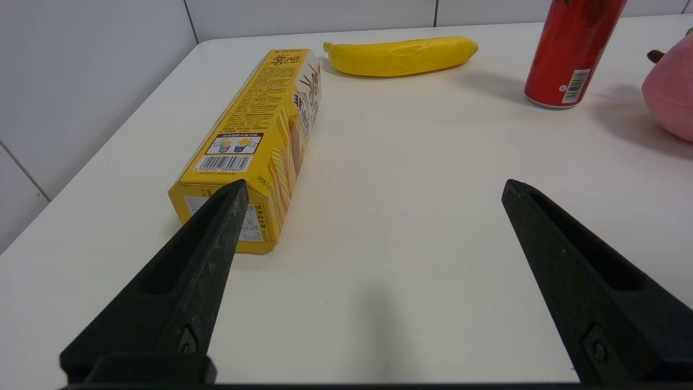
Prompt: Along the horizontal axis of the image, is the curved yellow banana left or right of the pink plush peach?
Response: Left

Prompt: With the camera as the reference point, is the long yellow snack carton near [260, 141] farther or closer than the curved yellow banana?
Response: Closer

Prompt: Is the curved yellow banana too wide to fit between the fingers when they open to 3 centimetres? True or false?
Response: True

